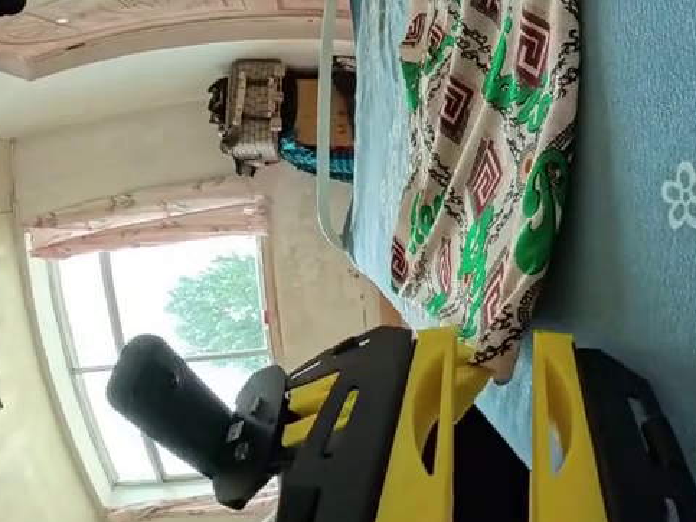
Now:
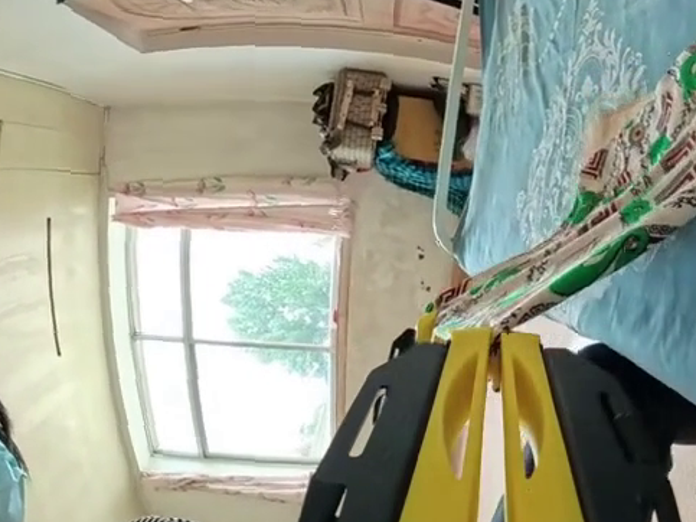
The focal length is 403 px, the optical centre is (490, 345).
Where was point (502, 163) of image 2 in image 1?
[371, 147]
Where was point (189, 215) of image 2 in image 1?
[104, 237]
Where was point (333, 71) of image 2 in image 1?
[226, 64]
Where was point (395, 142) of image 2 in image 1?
[297, 130]
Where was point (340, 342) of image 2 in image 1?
[276, 344]
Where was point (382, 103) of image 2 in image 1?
[278, 91]
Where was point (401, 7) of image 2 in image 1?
out of view
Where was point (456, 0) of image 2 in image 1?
out of view
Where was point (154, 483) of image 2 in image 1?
[120, 517]
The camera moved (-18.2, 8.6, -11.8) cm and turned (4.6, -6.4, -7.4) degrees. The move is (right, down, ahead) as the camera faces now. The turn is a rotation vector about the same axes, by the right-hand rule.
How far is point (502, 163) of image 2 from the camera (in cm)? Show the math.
In image 1: (371, 147)
Lens distortion: too large to triangulate
Depth: about 120.0 cm
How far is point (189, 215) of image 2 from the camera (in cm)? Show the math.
In image 1: (104, 237)
Lens distortion: too large to triangulate
Depth: about 365.6 cm
